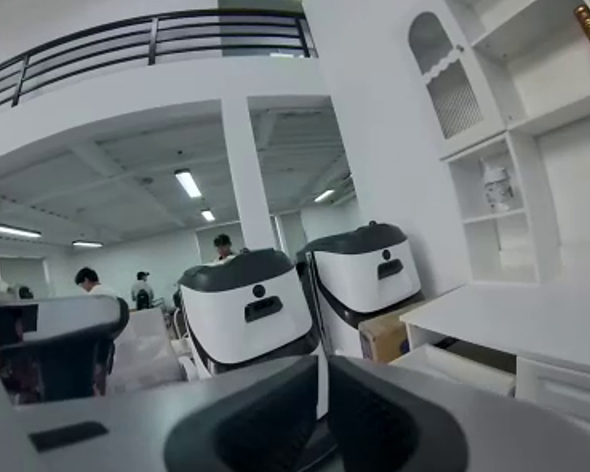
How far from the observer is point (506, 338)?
393 mm

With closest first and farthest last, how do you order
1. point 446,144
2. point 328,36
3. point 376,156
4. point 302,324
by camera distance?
point 446,144 < point 302,324 < point 376,156 < point 328,36

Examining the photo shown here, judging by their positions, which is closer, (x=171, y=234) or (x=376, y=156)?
(x=376, y=156)

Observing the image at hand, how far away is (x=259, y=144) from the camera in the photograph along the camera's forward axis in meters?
3.027

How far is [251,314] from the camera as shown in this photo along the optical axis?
963 mm

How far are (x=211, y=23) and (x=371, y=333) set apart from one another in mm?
3153

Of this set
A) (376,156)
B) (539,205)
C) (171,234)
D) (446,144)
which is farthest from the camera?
(171,234)

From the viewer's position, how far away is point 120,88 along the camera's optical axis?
5.373ft

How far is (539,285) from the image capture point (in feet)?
1.747

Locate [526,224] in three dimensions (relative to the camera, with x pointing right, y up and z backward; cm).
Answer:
(92.3, 4.6, -71.8)

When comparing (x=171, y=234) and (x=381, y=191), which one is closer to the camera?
(x=381, y=191)

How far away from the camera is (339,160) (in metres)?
4.624

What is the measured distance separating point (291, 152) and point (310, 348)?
11.265 ft

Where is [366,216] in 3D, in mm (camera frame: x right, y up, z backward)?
(592, 159, -1932)

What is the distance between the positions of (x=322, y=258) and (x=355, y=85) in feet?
4.497

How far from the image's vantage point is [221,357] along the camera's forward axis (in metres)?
0.897

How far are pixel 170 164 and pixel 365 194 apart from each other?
100.90 inches

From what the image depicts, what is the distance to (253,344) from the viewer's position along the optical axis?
3.079 feet

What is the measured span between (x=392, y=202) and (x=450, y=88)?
918 mm

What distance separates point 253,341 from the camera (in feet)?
3.095

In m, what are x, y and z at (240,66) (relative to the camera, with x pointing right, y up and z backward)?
(-0.511, 1.494, -1.891)

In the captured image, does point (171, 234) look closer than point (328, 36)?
No

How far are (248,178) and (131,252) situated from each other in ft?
17.463
